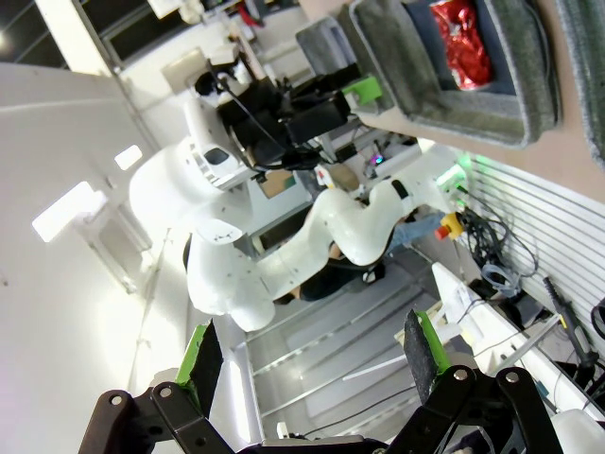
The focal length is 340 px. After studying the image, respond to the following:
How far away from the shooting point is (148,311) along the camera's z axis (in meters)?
2.71

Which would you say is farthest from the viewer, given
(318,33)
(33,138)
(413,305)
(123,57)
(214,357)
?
(123,57)

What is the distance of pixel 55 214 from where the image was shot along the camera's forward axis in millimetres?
2091

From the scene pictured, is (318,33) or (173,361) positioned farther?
(173,361)

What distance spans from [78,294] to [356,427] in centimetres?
263.4

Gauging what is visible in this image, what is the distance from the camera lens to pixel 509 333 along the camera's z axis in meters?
0.82

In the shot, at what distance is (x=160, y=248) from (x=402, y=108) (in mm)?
3624

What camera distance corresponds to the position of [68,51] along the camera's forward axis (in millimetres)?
4140

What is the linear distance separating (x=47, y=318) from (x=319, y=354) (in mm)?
2932

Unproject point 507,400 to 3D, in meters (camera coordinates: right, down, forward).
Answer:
(0.060, 0.048, 0.080)

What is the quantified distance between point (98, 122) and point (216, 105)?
4.21 meters

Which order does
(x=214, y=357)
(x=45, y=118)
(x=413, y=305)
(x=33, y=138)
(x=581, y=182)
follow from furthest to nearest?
(x=413, y=305) > (x=45, y=118) > (x=33, y=138) > (x=581, y=182) > (x=214, y=357)

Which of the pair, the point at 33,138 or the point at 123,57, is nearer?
the point at 33,138

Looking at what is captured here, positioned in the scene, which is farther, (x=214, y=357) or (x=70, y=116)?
(x=70, y=116)

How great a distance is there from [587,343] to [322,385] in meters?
3.17

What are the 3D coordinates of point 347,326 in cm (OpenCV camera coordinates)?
(54.5, 109.4, 401.0)

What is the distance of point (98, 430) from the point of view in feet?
0.24

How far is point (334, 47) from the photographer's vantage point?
77.9cm

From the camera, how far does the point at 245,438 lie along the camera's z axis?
8.900ft

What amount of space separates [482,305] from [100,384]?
6.665 feet

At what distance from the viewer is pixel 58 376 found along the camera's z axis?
141.9 cm

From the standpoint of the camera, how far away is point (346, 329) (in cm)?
397.5

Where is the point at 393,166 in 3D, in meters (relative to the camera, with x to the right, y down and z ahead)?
(0.711, -0.524, 2.579)
